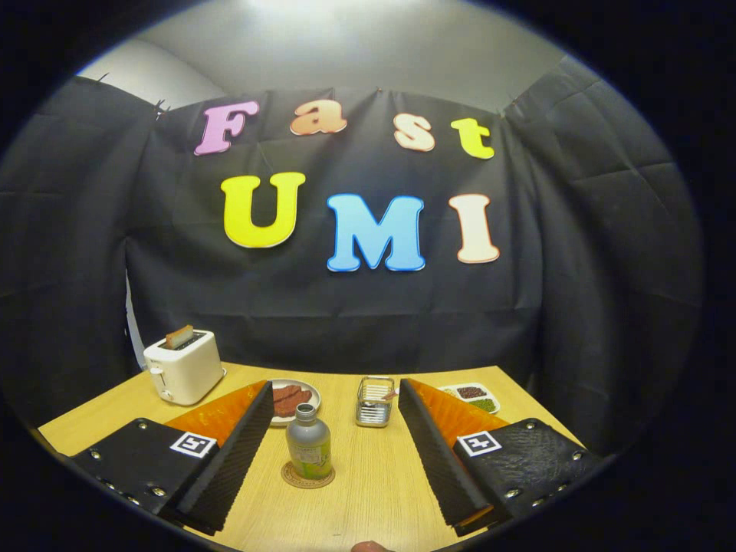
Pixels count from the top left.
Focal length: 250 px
The camera is separated from the white toaster at (183,367) by 42 cm.
Between the spot at pixel (317,226) and the small bottle at (308,446), the more distant from the lens is the spot at pixel (317,226).
From where the picture was taken, the small white dish at (473,395) is about 50 cm away.
The Euclidean distance from the white toaster at (183,367) to the small white dish at (473,395) measures 69 cm.
The spot at pixel (153,400) sits 39 cm from the camera.
